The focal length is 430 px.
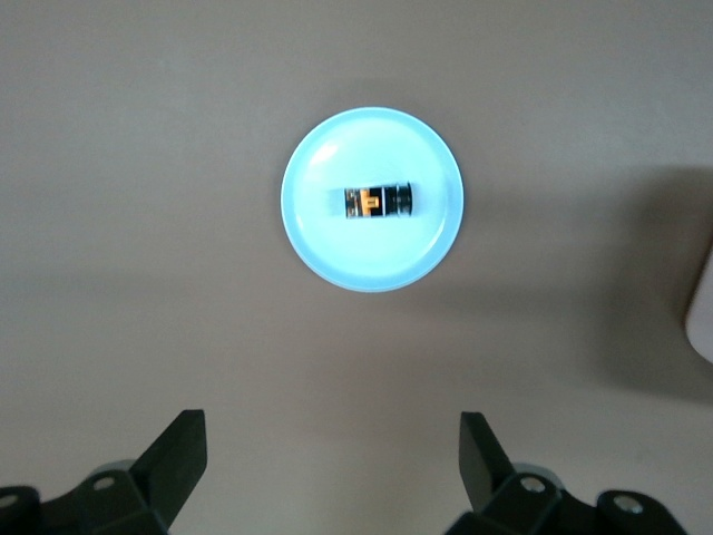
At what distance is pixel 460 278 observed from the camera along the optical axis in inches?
18.74

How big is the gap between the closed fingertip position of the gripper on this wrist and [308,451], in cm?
40.6

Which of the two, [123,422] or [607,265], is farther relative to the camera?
[123,422]

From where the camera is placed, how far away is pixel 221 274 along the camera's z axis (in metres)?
0.48

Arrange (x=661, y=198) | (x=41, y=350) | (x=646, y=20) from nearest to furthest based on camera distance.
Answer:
(x=646, y=20), (x=661, y=198), (x=41, y=350)

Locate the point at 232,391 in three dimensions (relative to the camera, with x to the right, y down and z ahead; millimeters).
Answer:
(-153, 143, 516)

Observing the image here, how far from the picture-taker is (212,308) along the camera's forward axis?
1.613 feet

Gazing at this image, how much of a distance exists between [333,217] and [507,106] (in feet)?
0.69

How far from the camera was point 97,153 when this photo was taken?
0.45 metres

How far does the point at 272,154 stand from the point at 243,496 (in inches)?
16.85

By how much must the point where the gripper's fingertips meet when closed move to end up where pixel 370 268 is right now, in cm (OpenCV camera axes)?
(2.2, -6.7, 30.6)

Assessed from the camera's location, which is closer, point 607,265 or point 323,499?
point 607,265

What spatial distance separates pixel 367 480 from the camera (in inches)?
21.28

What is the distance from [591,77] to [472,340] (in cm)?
29.7

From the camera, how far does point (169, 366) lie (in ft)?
1.68

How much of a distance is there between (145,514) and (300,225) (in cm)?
38.3

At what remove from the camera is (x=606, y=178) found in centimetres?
44.6

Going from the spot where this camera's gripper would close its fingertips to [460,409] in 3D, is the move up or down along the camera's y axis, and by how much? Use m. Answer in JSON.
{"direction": "down", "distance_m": 0.102}

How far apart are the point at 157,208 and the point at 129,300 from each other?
113mm

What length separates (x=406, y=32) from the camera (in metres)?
0.42

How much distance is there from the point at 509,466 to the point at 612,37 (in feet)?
1.50

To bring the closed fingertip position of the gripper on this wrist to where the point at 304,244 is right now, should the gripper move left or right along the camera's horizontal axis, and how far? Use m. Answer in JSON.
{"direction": "left", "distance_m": 0.049}

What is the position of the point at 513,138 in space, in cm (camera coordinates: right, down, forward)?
(15.6, -13.6, 44.0)

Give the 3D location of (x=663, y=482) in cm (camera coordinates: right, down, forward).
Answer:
(37.5, 25.9, 53.0)

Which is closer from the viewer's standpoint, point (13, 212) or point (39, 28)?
point (39, 28)

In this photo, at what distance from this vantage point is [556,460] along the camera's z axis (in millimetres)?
527

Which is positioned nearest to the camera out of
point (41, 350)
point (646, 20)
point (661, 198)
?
point (646, 20)
